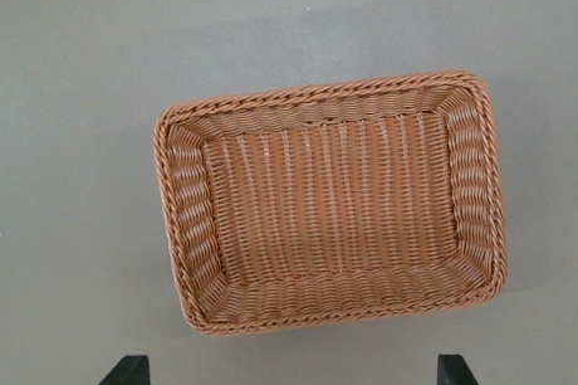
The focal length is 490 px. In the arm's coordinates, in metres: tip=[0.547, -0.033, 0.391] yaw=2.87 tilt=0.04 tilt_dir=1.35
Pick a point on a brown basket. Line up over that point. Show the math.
Brown basket: at (337, 201)
Going straight down, the gripper lands at: (315, 192)
Offset right in the picture ≈ 0.024 m
Offset up in the picture ≈ -0.011 m
Picture right, in the arm's axes = (cos(yaw), sin(yaw)) = (cos(2.87), sin(2.87)) = (-0.963, 0.268)
Picture up, in the arm's axes = (-sin(yaw), cos(yaw)) = (-0.268, -0.963)
Move = offset right × picture right + offset up × picture up = 0.024 × (-0.963, 0.268) + (-0.011) × (-0.268, -0.963) = (-0.020, 0.017) m
Target = tip + move = (0.547, -0.033) + (-0.020, 0.017) = (0.527, -0.016) m
Length of the move = √((-0.020)² + 0.017²) = 0.026 m
Lined up to begin with (within 0.02 m)? 0.026 ≥ 0.02, so no
